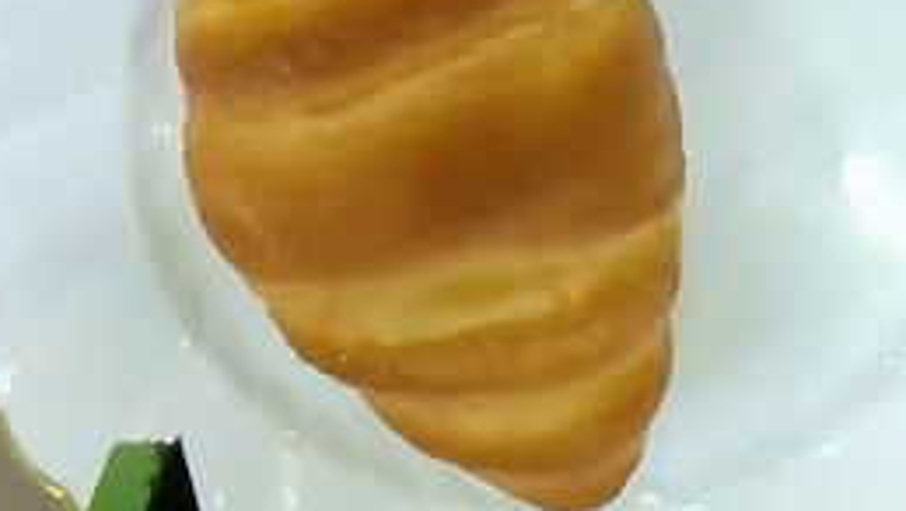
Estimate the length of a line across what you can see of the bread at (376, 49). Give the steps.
Real size ≈ 6.3 cm
Opposite edges: (180, 49), (662, 49)
Apparent size = 662 − 180 = 482 px
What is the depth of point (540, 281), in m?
0.16
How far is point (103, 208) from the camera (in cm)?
19.6
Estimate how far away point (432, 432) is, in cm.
18.0
